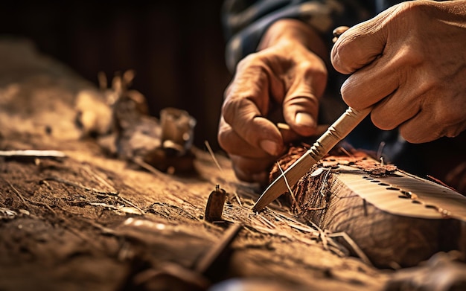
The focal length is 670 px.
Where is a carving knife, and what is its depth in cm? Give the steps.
Position in the image: (312, 155)
Opposite edges: (252, 210), (371, 107)
Span in pixels = sqrt((371 - 252)^2 + (210 - 107)^2) = 157 px
Physical span: about 12.8 cm
Depth = focal length * physical span / span in pixels = 670 * 12.8 / 157 = 54.6 cm
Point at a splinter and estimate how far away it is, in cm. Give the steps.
Position in the image: (215, 205)
Opposite edges: (211, 222), (219, 185)
Span in pixels = sqrt((219 - 211)^2 + (222 - 185)^2) = 38 px
Physical span: about 2.9 cm
Depth = focal length * physical span / span in pixels = 670 * 2.9 / 38 = 51.1 cm
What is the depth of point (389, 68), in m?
0.534
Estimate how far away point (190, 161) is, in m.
0.755
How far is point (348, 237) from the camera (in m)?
0.481
